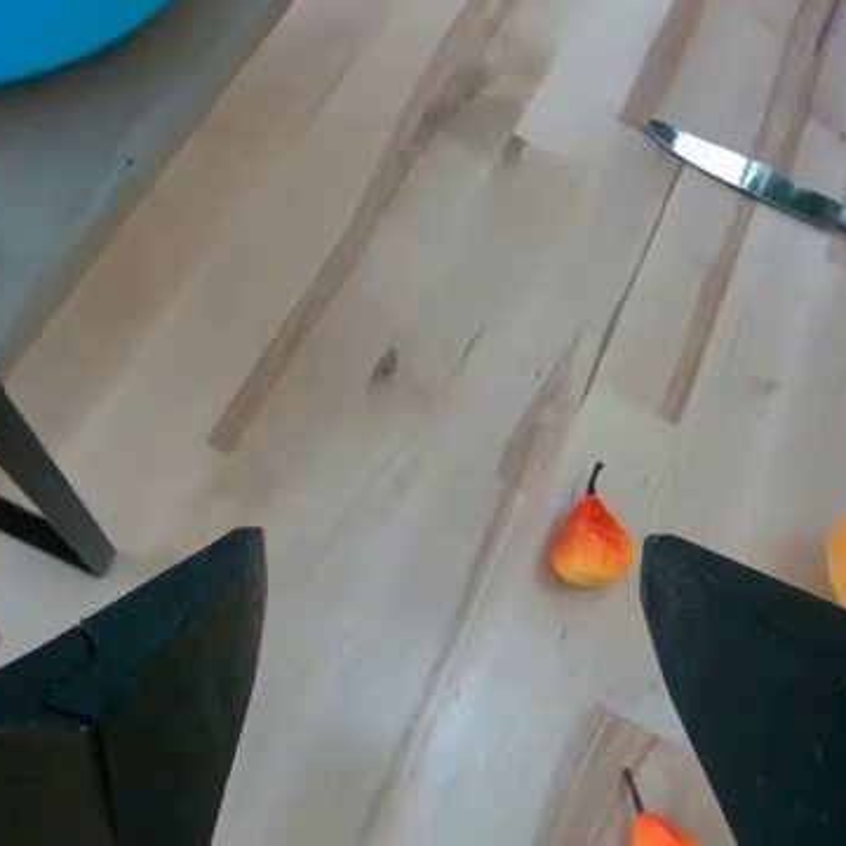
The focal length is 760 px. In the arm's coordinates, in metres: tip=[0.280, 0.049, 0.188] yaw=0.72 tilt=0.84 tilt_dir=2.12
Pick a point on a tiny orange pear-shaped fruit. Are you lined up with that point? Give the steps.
Tiny orange pear-shaped fruit: pixel (593, 553)
Going straight down, the gripper lands at: (319, 714)
Gap right in the image ≈ 0.098 m
Gap up in the image ≈ 0.056 m
Image right, in the arm's axes = (cos(yaw), sin(yaw)) = (cos(0.72), sin(0.72)) = (0.752, 0.659)
Image up, in the arm's axes = (-sin(yaw), cos(yaw)) = (-0.659, 0.752)
Move = gap right × image right + gap up × image up = 0.098 × (0.752, 0.659) + 0.056 × (-0.659, 0.752) = (0.037, 0.107) m
Target = tip + move = (0.280, 0.049) + (0.037, 0.107) = (0.317, 0.156) m
Distance to move = √(0.037² + 0.107²) = 0.113 m
Lined up (within 0.02 m)? 0.113 ≥ 0.02, so no
